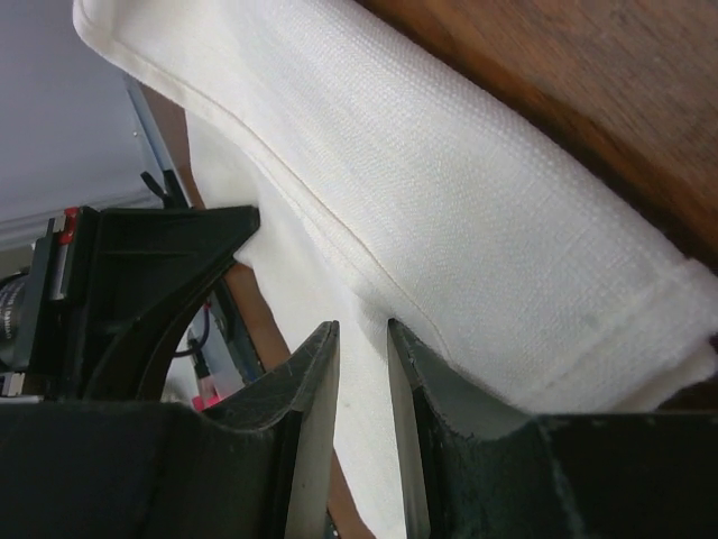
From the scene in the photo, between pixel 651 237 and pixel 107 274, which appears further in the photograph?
pixel 107 274

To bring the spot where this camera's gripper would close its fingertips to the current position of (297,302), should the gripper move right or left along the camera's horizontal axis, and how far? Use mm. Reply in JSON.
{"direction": "left", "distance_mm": 34}

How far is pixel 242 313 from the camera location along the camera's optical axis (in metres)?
0.42

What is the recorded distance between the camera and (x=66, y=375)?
0.20 m

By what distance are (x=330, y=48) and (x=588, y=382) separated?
10.4cm

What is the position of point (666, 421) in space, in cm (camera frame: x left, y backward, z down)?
(-2.3, -3.3, 1.1)

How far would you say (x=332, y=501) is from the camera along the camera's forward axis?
337 millimetres

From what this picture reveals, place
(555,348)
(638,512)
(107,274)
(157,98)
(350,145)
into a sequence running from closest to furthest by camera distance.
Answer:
(638,512), (555,348), (350,145), (107,274), (157,98)

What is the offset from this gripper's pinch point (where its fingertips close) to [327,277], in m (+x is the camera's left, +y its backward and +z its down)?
(0.016, -0.036, -0.017)

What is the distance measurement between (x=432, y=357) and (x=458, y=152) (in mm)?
48

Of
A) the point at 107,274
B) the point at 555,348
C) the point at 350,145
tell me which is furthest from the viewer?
the point at 107,274

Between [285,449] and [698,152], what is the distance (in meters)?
0.07

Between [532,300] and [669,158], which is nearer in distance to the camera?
[669,158]

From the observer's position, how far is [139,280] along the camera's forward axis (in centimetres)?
22.6

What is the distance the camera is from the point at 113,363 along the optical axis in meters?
0.21

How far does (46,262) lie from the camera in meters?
0.21

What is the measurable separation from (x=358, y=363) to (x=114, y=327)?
123 mm

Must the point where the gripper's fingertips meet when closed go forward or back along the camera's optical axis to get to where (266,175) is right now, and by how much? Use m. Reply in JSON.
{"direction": "forward", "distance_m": 0.046}

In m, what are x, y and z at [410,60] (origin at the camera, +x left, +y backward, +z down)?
(-0.010, -0.100, -0.049)

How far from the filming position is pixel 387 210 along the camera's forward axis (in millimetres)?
126

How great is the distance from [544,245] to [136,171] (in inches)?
31.38

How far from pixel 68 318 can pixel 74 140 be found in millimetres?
545

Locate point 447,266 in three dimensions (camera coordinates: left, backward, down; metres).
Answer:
(-0.020, -0.111, -0.002)

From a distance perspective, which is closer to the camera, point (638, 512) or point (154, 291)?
point (638, 512)

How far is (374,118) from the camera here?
115 millimetres

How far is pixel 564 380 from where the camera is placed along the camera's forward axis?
8.6 centimetres

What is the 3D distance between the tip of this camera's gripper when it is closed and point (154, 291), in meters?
0.13
